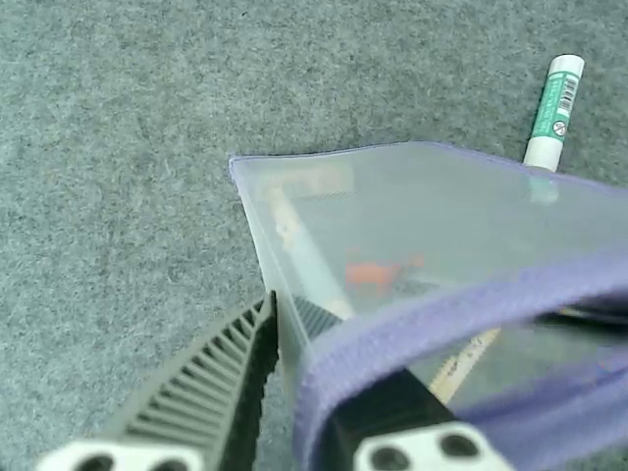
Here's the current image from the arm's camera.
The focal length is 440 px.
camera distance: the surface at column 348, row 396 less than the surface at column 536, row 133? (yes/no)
yes
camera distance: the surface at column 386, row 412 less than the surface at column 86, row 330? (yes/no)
yes
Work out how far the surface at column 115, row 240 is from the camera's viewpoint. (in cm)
approximately 26.6 cm
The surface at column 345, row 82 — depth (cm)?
approximately 29.4 cm
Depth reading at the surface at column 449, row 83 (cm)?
approximately 30.1 cm
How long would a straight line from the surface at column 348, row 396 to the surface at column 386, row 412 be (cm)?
approximately 0.8 cm
